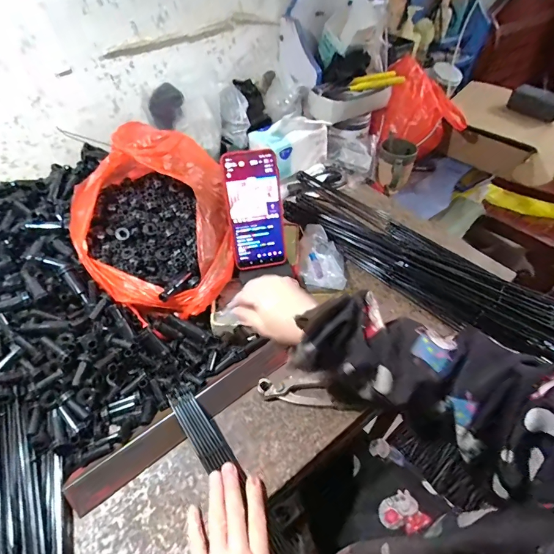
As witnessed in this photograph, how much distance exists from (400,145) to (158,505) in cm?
78.5

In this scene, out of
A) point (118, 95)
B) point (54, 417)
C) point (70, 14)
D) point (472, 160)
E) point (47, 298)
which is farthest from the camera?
point (472, 160)

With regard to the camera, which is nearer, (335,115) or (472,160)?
(335,115)

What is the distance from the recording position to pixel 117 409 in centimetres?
43.5

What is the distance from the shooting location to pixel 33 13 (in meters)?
0.526

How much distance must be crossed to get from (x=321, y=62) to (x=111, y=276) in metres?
0.730

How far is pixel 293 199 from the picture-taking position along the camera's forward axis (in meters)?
0.733

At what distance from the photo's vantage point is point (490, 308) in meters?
0.513

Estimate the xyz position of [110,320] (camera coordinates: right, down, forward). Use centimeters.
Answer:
(-21.9, 5.7, 46.6)

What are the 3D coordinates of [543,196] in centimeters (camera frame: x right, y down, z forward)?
(84.5, -25.5, 112.2)

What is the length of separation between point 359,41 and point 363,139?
20.6 cm

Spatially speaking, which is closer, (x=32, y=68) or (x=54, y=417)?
(x=54, y=417)

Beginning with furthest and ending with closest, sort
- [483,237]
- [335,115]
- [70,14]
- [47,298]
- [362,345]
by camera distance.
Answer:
[483,237]
[335,115]
[70,14]
[47,298]
[362,345]

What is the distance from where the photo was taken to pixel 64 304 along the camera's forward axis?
1.582ft

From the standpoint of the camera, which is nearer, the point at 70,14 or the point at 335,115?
the point at 70,14

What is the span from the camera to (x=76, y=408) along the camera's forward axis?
413 millimetres

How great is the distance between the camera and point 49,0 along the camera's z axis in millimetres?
529

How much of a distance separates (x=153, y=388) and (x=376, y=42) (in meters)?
0.897

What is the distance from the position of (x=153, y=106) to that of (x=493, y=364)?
0.616 m

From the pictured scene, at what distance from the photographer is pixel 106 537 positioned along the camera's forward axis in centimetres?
36.4

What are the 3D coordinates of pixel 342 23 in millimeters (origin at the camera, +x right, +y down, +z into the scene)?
(159, -619, 865)

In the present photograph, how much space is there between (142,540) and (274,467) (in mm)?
151

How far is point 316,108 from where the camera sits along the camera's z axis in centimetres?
77.6
